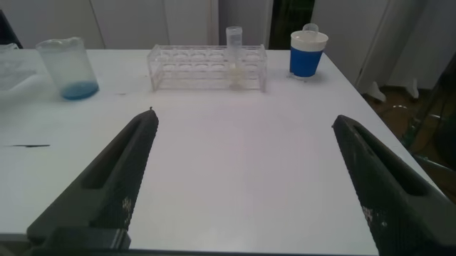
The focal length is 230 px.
Question: narrower than 4 inches, the blue-banded white paper cup?
Answer: yes

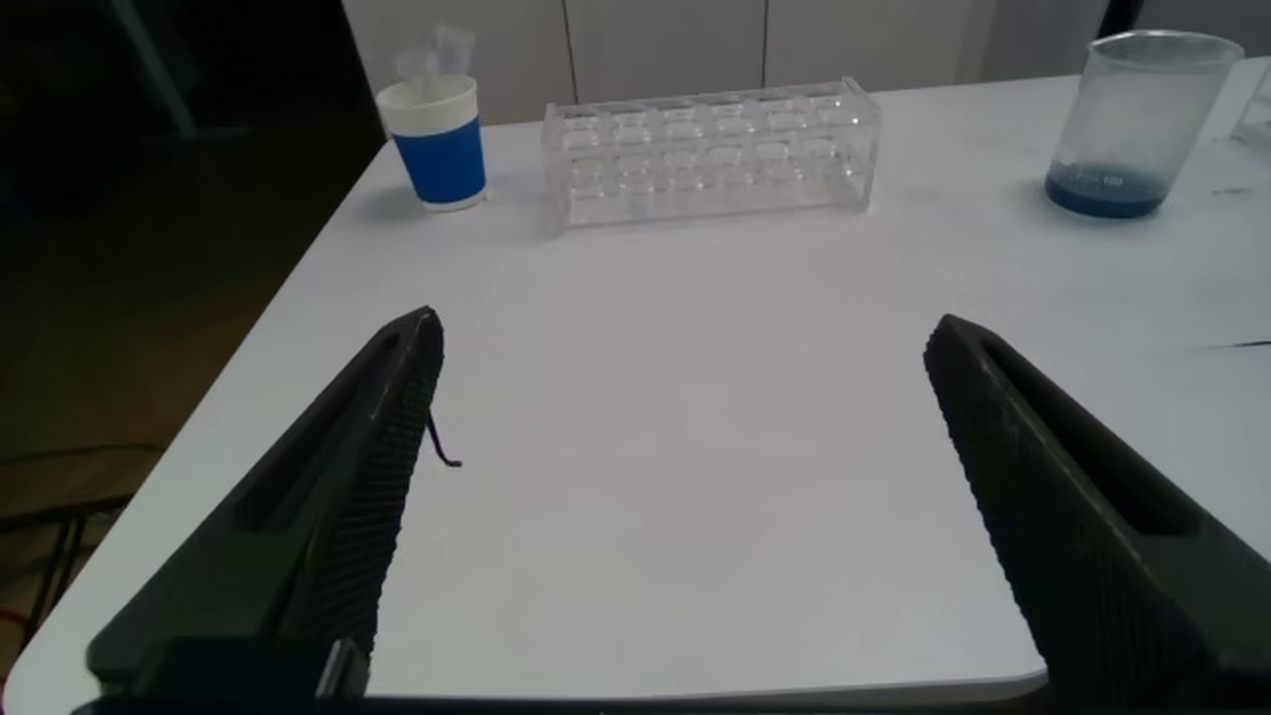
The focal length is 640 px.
Question: narrower than 1 inch, the blue-banded paper cup?
Answer: no

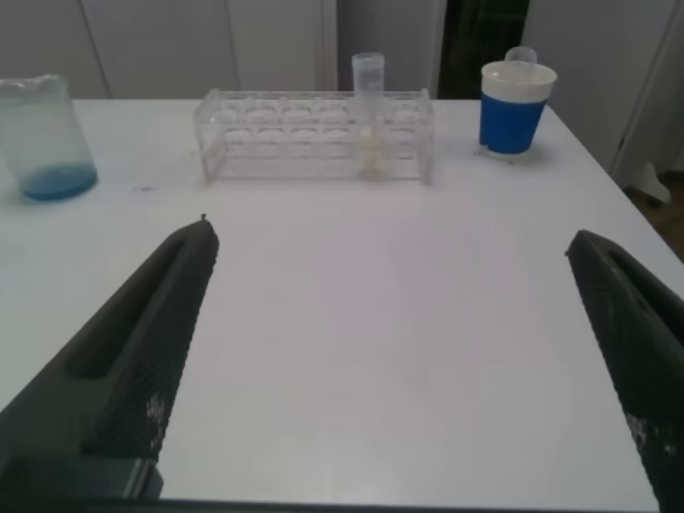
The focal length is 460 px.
Question: narrower than 2 inches, the cup seen at (517,80)?
Answer: no

